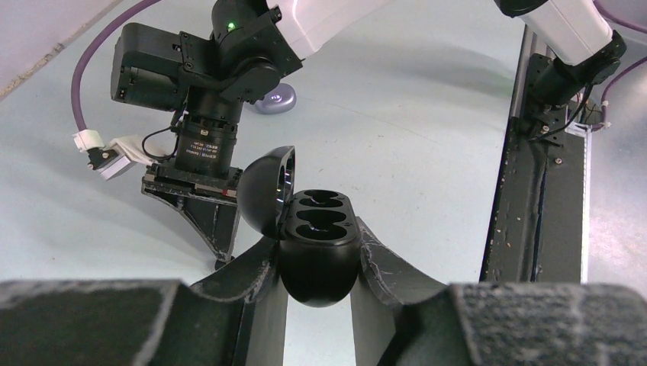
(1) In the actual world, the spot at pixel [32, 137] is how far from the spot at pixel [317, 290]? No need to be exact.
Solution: 544 mm
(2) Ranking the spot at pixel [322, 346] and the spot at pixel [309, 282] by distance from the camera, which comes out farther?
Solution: the spot at pixel [322, 346]
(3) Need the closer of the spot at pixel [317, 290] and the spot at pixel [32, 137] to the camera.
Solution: the spot at pixel [317, 290]
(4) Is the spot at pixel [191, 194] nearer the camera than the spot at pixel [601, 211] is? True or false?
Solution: true
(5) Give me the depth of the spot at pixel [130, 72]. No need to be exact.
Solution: 273 mm
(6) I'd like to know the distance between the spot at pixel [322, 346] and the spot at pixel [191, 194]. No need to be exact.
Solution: 217 mm
